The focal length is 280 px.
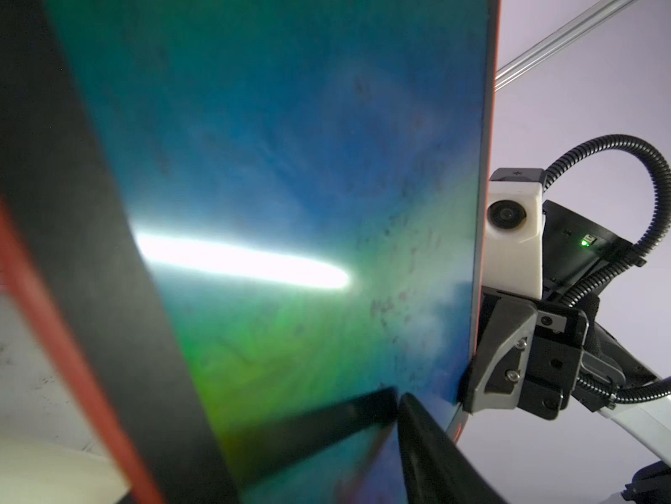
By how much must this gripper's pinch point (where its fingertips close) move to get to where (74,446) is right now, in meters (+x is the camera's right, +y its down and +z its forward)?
(-0.183, 0.082, 0.097)

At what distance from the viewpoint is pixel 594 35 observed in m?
0.676

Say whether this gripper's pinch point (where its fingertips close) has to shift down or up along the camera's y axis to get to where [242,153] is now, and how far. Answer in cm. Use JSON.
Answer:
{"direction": "up", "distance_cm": 6.3}

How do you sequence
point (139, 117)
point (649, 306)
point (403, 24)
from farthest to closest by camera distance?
1. point (649, 306)
2. point (403, 24)
3. point (139, 117)

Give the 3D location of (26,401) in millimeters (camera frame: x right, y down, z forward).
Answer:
(-213, 96, 181)

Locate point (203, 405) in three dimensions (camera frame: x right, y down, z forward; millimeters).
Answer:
(-24, 26, 49)

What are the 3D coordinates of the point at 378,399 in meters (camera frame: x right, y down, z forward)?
(0.013, 0.045, 0.093)

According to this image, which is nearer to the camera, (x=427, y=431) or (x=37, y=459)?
(x=427, y=431)

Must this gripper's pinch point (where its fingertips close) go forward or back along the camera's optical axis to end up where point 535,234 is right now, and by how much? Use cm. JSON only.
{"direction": "forward", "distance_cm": 10.3}

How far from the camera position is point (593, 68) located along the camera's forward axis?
0.677 metres

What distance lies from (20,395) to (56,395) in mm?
20

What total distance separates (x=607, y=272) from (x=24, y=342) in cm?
46.0

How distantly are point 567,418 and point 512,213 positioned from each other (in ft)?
2.323

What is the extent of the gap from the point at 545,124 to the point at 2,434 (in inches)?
38.72

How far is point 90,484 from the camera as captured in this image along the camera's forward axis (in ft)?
0.632

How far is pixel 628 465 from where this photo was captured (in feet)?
2.034

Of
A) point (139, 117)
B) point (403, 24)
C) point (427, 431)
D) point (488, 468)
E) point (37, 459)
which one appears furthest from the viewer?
point (488, 468)

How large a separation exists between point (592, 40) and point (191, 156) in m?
0.984

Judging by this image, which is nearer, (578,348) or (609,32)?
(578,348)

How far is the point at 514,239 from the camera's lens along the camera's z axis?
203mm

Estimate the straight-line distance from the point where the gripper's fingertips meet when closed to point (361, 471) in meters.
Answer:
0.022

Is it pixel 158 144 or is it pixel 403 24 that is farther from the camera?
pixel 403 24

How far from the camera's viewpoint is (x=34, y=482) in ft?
0.558

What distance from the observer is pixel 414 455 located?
3.27 inches

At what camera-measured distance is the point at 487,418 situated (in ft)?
2.383

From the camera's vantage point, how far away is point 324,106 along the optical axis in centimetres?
4.7

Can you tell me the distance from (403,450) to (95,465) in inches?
9.60
